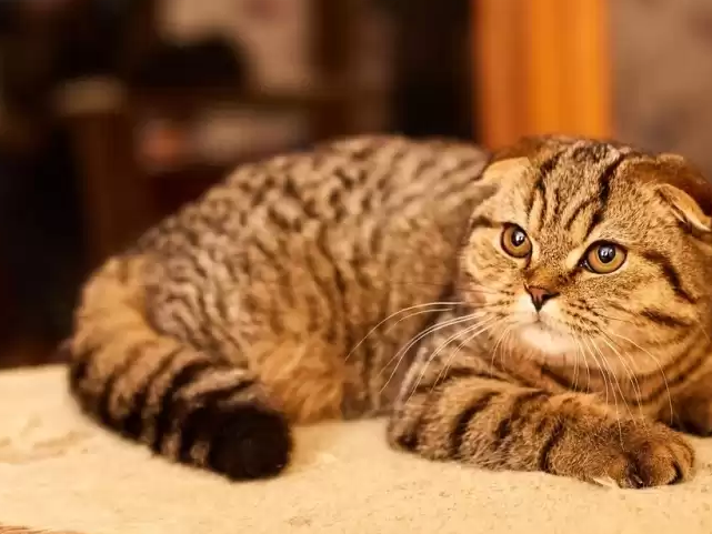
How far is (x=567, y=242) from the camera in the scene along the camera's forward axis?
1137mm

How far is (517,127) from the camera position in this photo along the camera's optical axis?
99.1 inches

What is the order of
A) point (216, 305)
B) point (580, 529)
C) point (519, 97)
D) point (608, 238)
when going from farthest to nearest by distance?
point (519, 97), point (216, 305), point (608, 238), point (580, 529)

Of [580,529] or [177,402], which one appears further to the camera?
[177,402]

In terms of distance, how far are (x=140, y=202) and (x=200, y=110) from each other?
0.28 m

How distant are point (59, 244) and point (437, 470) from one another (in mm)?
1714

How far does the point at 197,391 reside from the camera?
1235mm

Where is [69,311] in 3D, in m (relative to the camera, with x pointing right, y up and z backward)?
(-0.72, -0.11, -2.63)

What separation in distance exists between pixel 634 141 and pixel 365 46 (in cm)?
75

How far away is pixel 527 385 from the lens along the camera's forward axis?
1.22m

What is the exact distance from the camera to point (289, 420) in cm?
131

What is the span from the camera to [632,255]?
1.12 metres

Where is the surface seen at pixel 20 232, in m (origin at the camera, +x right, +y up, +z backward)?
(-0.84, 0.09, -2.62)

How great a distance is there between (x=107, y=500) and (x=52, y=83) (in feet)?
5.37

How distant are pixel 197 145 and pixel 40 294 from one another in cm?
55

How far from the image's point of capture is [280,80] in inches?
103

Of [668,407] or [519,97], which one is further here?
[519,97]

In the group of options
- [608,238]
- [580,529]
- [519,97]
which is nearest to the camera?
[580,529]

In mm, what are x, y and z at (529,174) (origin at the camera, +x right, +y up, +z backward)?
(207, 110, -1212)

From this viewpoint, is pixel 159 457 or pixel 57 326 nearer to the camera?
pixel 159 457

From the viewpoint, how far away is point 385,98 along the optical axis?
2639 mm

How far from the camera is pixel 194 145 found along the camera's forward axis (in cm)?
260

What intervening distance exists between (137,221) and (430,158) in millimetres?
1166
